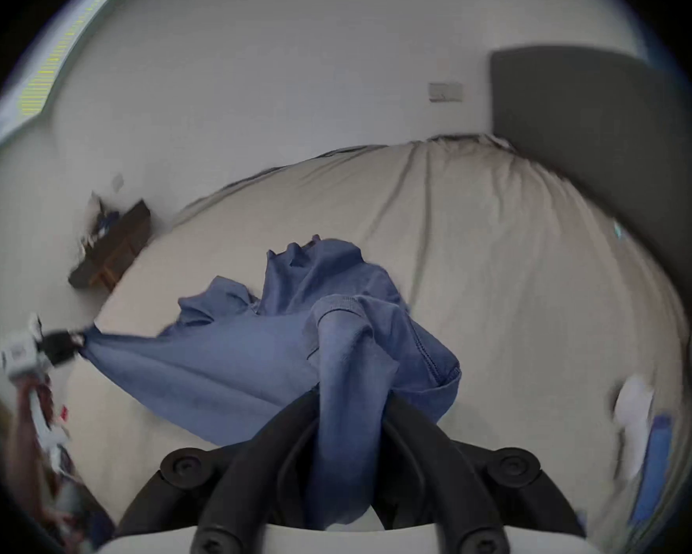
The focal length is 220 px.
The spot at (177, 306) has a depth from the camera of 17 inches.
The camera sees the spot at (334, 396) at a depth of 3 inches.
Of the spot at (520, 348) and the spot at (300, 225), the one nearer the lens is the spot at (520, 348).
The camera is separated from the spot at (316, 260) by 14 inches.
